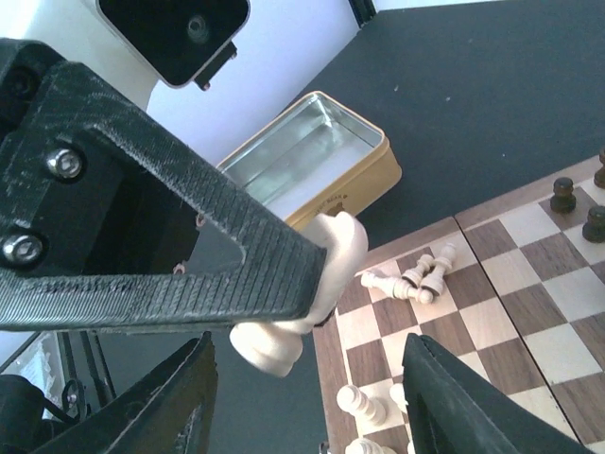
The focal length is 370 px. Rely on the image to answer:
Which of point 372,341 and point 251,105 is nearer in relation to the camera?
point 372,341

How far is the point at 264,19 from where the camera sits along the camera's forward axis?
0.627 m

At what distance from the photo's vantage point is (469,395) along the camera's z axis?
0.061 meters

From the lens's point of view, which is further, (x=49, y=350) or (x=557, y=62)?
(x=49, y=350)

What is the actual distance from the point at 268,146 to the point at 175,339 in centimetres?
27.8

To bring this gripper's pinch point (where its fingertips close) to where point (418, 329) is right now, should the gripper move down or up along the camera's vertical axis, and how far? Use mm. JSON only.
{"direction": "down", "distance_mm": 41}

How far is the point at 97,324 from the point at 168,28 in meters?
0.096

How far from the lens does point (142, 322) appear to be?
79 millimetres

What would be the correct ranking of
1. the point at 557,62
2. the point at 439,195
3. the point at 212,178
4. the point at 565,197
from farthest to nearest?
the point at 557,62, the point at 439,195, the point at 565,197, the point at 212,178

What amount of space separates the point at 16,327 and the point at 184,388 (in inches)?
1.60

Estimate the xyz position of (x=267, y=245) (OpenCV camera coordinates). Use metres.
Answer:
(-0.007, 0.004, 0.079)

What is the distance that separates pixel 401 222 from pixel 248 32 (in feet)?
1.483

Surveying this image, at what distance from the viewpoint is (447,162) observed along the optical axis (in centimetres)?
38.1

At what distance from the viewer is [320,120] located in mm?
523

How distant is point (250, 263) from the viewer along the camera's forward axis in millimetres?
78

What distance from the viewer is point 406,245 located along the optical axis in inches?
12.46

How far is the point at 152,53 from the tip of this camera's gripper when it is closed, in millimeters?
108

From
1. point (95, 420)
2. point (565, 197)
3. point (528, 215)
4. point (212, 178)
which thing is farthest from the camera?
point (528, 215)

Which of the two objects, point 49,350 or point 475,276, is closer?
point 475,276

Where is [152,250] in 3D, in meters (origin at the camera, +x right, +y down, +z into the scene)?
(-0.043, 0.006, 0.108)

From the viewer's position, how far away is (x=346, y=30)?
72.9 centimetres

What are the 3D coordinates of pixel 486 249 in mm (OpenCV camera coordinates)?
(142, 16, 279)

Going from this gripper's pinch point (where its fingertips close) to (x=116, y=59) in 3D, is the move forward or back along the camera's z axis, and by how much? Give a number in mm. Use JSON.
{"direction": "forward", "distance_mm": 26}

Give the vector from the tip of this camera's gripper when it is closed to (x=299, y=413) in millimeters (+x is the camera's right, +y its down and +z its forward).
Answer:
(-2, 119, 206)

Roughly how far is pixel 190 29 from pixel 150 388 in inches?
4.48

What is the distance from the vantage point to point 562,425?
0.654 ft

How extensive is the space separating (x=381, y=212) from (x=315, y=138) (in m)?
0.188
